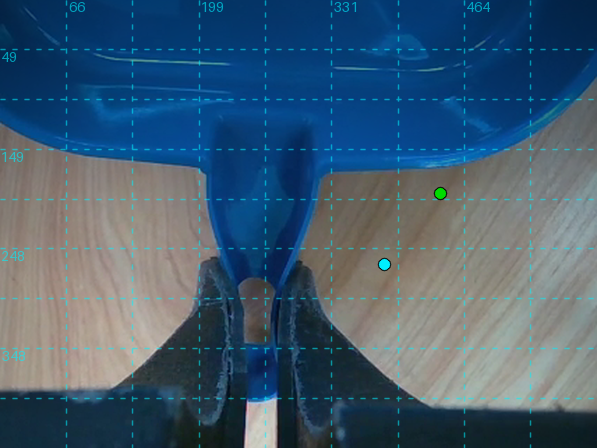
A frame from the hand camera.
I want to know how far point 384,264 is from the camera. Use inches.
5.8 inches
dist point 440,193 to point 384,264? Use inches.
0.9 inches
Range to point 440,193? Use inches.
5.4 inches
